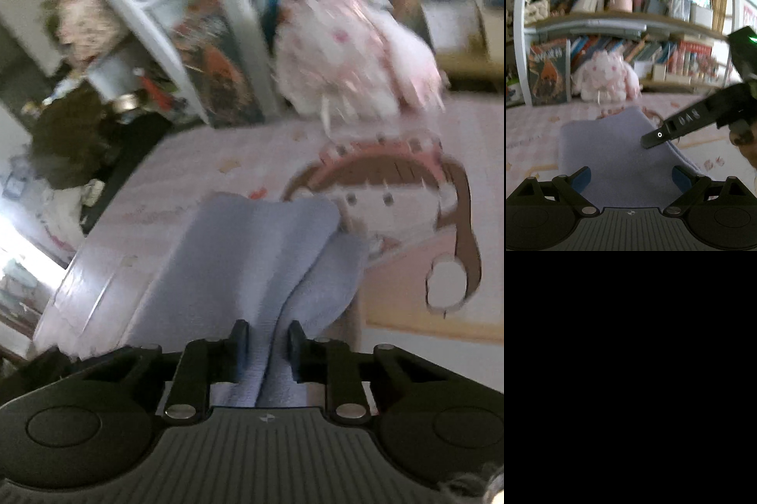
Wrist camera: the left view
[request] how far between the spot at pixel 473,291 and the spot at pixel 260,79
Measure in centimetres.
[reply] 39.9 cm
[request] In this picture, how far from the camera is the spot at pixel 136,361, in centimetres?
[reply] 7.9 cm
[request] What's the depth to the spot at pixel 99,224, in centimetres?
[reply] 57.0 cm
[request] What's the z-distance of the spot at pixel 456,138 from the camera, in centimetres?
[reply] 23.8 cm
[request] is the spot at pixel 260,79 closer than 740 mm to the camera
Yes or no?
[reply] Yes
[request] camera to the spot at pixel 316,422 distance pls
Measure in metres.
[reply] 0.052 m
